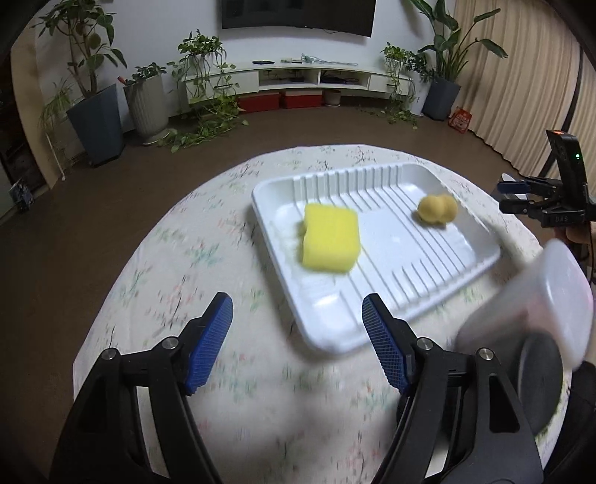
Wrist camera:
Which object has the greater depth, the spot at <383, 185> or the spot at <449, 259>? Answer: the spot at <383, 185>
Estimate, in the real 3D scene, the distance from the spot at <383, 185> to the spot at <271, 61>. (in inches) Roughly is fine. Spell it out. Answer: sixty-seven inches
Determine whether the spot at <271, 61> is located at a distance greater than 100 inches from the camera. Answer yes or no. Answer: no
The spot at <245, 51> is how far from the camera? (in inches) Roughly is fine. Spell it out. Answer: fifty-two inches
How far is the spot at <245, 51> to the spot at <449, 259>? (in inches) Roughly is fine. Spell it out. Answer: seventy-six inches
